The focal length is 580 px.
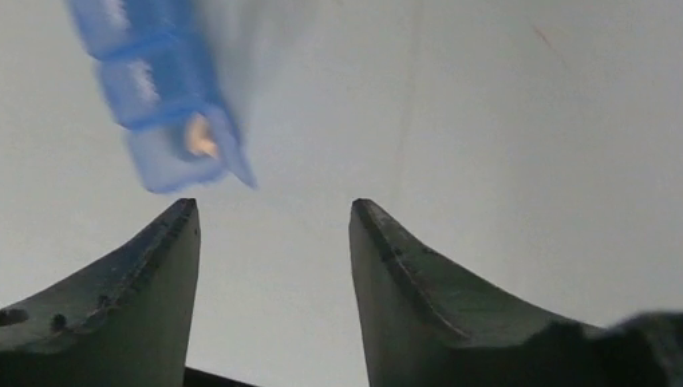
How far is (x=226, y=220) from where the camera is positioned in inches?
9.78

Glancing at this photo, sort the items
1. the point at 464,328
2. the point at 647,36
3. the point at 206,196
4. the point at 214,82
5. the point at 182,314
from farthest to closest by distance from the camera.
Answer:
1. the point at 206,196
2. the point at 214,82
3. the point at 647,36
4. the point at 182,314
5. the point at 464,328

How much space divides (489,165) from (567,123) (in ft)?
0.10

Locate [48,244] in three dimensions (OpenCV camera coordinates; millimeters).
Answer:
(-148, 26, 278)

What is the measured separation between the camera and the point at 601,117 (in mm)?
199

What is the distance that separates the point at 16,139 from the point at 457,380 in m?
0.26

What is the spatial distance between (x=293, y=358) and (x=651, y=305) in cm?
14.4

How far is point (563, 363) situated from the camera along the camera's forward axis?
47 millimetres

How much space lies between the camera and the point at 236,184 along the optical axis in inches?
9.48

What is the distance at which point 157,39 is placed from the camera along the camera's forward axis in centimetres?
19.9

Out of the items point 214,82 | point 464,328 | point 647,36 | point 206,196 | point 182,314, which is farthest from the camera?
point 206,196

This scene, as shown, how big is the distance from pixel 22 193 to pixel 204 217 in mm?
100

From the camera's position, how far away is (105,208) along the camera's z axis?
10.30 inches

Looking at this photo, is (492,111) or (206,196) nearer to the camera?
(492,111)

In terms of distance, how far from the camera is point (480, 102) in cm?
20.6

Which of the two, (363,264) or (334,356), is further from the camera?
(334,356)

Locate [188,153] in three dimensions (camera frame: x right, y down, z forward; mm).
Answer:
(-61, -16, 224)

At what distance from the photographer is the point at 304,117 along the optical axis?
22.2 cm

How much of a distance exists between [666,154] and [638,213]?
0.87 inches

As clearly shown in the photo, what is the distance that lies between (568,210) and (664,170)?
0.03 metres

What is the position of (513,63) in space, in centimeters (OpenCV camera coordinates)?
(5.7, -4.4, 19.8)

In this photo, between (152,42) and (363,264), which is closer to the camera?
(363,264)

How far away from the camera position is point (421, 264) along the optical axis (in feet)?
0.34
